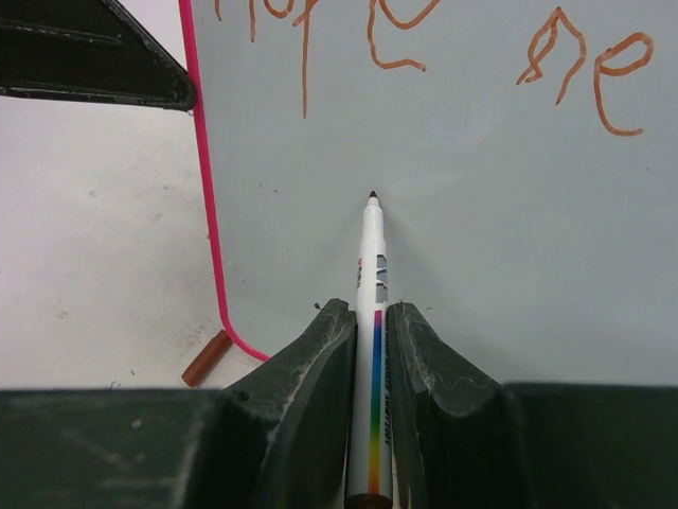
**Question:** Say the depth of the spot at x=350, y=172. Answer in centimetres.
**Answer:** About 20.1 centimetres

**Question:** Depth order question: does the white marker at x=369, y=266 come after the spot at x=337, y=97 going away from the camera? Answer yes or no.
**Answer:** No

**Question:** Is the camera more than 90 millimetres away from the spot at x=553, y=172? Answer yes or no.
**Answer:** Yes

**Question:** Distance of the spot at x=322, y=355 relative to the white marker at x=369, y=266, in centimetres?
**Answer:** About 6.7 centimetres

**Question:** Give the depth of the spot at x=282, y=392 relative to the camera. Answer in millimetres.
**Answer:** About 75 millimetres

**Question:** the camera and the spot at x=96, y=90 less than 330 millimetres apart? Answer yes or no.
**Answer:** Yes

